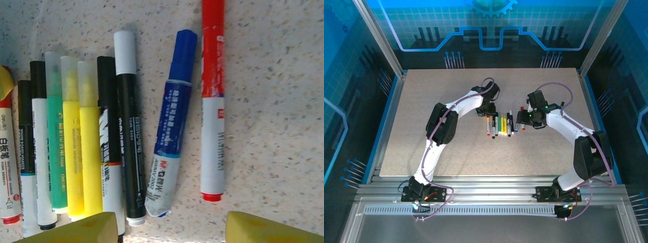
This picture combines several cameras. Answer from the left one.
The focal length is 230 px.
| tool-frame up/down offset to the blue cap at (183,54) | Up: 5.3 cm. |
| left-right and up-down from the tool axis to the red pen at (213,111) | Right: 2.8 cm / up: 2.0 cm. |
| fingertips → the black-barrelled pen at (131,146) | 8.6 cm. |
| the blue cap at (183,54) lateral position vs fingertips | Right: 0.9 cm. |
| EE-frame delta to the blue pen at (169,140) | Left: 0.1 cm / up: 0.1 cm / forward: 7.1 cm. |
